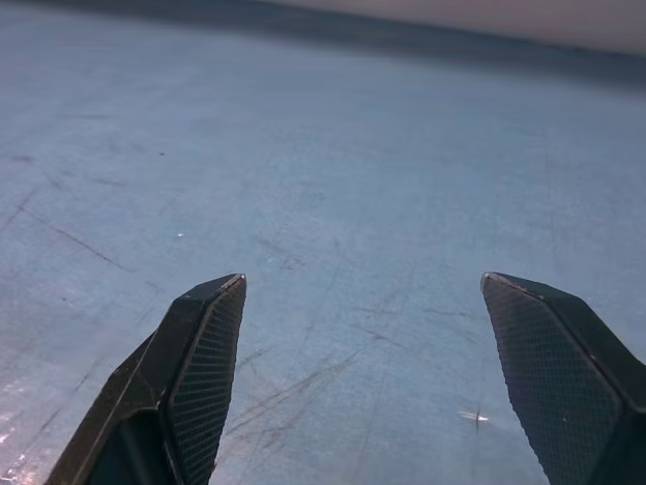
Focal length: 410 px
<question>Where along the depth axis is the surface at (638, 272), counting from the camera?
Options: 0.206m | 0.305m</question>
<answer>0.206m</answer>
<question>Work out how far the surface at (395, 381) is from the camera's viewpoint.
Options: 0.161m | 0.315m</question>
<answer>0.161m</answer>
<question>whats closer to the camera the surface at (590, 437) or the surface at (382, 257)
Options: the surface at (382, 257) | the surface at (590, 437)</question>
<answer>the surface at (590, 437)</answer>
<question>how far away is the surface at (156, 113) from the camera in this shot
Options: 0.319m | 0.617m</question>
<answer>0.319m</answer>
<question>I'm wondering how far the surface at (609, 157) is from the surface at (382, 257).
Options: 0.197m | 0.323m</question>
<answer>0.197m</answer>
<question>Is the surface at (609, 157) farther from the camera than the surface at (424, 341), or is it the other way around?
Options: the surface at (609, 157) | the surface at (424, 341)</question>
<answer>the surface at (609, 157)</answer>
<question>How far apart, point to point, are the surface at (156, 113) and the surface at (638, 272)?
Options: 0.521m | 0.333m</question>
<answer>0.333m</answer>
